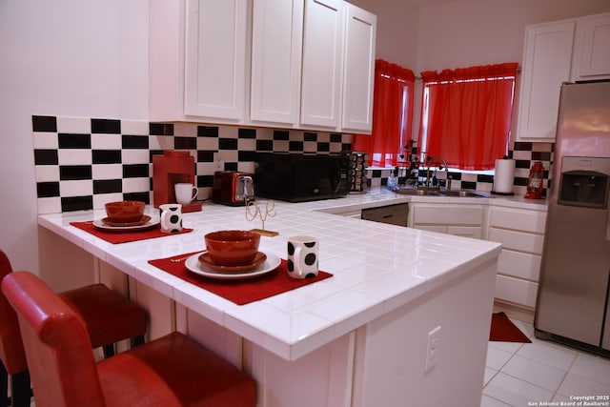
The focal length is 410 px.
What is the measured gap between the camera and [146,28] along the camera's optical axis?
85.0 inches

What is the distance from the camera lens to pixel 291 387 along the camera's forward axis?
3.53 ft

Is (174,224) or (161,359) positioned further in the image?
(174,224)

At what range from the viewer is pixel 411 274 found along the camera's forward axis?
1.18 m

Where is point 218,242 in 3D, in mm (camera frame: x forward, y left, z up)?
(1066, 222, -101)

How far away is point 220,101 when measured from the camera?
2189mm

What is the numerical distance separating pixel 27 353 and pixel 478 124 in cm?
374

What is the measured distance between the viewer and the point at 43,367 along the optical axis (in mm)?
833

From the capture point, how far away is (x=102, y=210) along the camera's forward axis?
210 cm

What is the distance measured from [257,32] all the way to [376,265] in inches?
64.1

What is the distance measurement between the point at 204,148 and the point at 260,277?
5.24ft

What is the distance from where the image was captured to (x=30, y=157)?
6.11 ft

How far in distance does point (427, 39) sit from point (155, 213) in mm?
3312

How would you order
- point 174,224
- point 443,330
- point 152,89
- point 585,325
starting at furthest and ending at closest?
1. point 585,325
2. point 152,89
3. point 174,224
4. point 443,330

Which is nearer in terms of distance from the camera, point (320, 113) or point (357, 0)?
point (320, 113)

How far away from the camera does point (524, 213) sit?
120 inches

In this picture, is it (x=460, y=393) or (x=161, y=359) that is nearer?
(x=161, y=359)

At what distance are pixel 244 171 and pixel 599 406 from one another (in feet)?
7.80

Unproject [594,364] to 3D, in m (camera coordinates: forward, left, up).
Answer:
(2.53, -1.77, -0.99)

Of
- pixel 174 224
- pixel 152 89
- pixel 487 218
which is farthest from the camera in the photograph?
pixel 487 218

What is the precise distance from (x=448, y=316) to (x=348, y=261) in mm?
380

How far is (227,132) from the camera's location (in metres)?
2.64

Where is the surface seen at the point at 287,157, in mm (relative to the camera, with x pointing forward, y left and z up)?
(2635, 112, 291)
